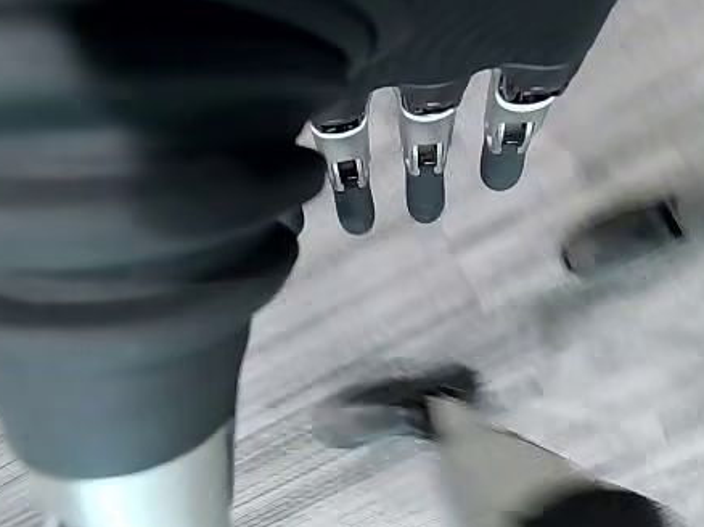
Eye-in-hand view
Q1. farther from camera: the spot at pixel <18, 378> or the spot at pixel <701, 317>?
A1. The spot at pixel <701, 317>

Q2. What is the depth value of the spot at pixel <417, 522>? Roughly is fine. Don't use digits.
A2. Sixty-six centimetres

Q3. From the camera's point of view, which is nearer: the spot at pixel <595, 216> or the spot at pixel <259, 490>?
A3. The spot at pixel <595, 216>

Q4. Please determine how far apart the spot at pixel <315, 386> and the spot at pixel <417, 522> are. Roughly is fine. Don't use digits.
A4. Twenty-two centimetres

